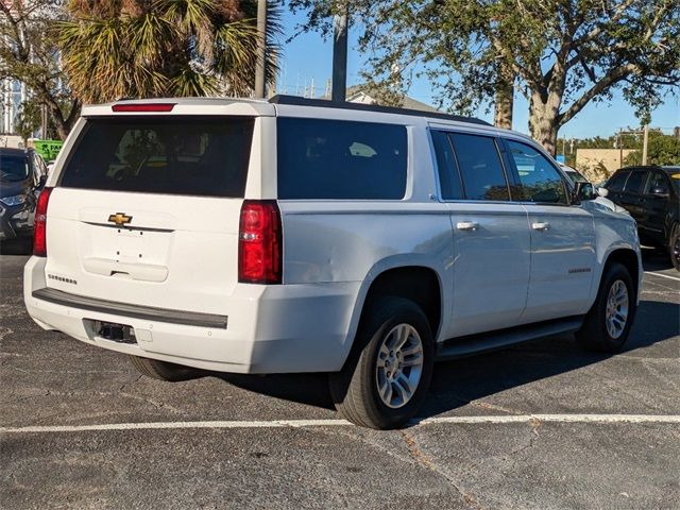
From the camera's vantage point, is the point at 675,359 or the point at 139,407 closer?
the point at 139,407

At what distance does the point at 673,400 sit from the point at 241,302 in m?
3.44

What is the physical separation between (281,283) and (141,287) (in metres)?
0.81

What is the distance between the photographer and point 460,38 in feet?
51.1

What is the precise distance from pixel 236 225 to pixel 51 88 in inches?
955

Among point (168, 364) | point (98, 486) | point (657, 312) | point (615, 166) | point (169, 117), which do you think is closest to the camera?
point (98, 486)

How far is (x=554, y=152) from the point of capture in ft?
59.4

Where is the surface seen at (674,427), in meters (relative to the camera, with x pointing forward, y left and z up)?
(5.26, -2.14, -1.11)

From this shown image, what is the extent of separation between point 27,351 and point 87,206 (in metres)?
2.36

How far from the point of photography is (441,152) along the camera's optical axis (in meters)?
5.45

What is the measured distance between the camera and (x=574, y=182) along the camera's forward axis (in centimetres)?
703

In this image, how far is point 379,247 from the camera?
15.4ft

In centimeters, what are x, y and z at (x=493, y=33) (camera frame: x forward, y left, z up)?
(1509, -282, 407)

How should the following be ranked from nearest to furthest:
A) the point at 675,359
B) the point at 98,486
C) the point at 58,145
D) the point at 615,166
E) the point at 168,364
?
1. the point at 98,486
2. the point at 168,364
3. the point at 675,359
4. the point at 58,145
5. the point at 615,166

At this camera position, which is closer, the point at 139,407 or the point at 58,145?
the point at 139,407

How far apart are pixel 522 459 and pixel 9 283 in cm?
737

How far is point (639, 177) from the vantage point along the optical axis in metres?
15.2

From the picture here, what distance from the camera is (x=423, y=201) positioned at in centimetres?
513

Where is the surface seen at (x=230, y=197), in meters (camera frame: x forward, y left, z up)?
(4.29, 0.57, 0.30)

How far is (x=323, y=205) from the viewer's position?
4.48 metres

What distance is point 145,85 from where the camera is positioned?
47.4ft

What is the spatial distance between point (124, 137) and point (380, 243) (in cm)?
167

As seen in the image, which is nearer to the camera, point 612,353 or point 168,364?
point 168,364
